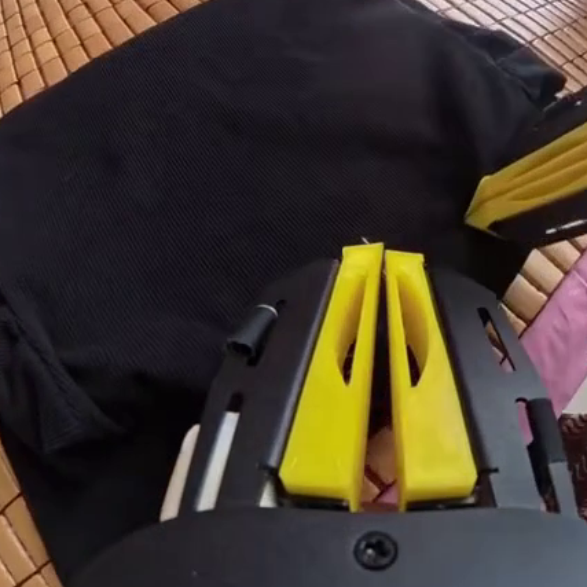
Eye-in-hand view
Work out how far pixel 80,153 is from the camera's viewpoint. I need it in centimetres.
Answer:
I'd estimate 24.2 cm.
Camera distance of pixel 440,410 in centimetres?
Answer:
Maybe 7.2 cm.
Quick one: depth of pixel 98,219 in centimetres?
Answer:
22.8 cm or so.
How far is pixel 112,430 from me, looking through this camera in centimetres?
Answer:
The depth is 19.0 cm.
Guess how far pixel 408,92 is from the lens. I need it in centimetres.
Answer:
Estimated at 24.6 cm.
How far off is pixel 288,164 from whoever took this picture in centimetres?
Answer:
That's 24.0 cm.
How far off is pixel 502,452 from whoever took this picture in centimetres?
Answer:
It's roughly 6.2 cm from the lens.
